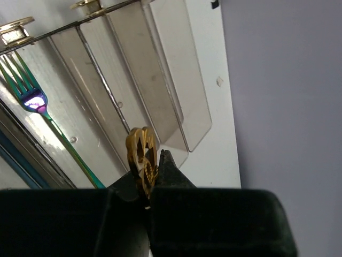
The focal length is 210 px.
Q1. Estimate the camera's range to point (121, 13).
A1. I'd say 10.3 inches.

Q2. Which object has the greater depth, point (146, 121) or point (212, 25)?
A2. Point (212, 25) is further.

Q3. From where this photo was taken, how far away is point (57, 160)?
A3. I'd say 9.3 inches.

